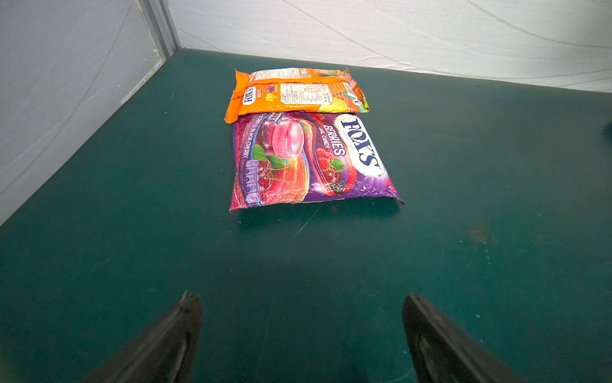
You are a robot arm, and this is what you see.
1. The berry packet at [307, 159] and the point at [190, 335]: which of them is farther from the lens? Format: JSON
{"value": "berry packet at [307, 159]"}
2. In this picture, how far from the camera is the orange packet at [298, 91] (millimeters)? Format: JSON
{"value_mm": 260}
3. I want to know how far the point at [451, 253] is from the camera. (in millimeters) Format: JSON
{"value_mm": 178}
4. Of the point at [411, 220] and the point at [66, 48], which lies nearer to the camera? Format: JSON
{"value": "point at [411, 220]"}
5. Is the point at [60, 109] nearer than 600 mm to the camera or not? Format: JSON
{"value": true}
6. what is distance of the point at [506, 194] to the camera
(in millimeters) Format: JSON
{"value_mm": 216}
